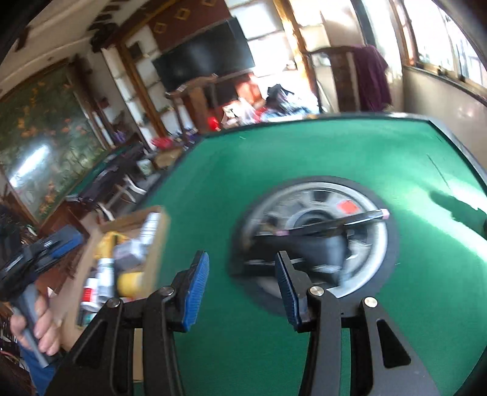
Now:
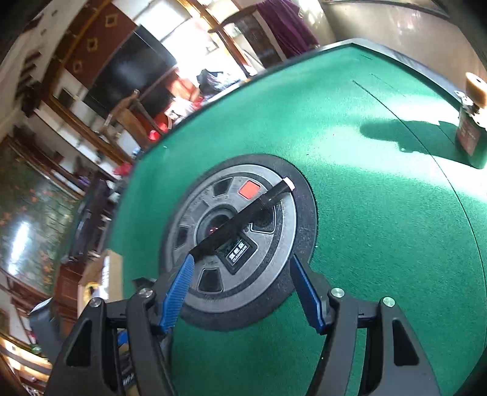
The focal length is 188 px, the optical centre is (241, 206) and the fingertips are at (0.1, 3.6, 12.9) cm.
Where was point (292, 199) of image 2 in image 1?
[385, 226]
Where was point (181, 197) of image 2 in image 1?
[269, 189]
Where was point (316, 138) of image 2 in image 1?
[400, 188]
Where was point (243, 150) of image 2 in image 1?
[339, 173]
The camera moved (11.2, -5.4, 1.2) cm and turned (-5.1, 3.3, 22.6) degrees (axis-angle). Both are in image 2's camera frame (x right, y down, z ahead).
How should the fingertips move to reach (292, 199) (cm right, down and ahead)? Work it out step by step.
Same point in image 1: (385, 226)
Lens distortion: too large to triangulate
Depth ≈ 18.8 cm
Right of the camera = (x − centre x) × depth / focal length = (292 − 241) × 18.8 / 188 = 5.1 cm
Down from the camera = (y − centre y) × depth / focal length = (199 − 206) × 18.8 / 188 = -0.7 cm
Offset = (right, down, depth) − fingertips = (5.1, -0.7, 18.8) − (0.1, 3.6, 12.9) = (5.0, -4.3, 5.9) cm
Between the fingers? no
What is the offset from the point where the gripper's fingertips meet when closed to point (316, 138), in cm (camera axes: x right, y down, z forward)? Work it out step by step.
Same point in image 1: (400, 188)
Lens distortion: too large to triangulate
Depth ≈ 21.1 cm
Right of the camera ≈ 9.3 cm
Down from the camera ≈ -8.6 cm
Offset = (right, down, depth) − fingertips = (9.3, -8.6, 21.1) − (0.1, 3.6, 12.9) = (9.2, -12.2, 8.2) cm
Between the fingers? no
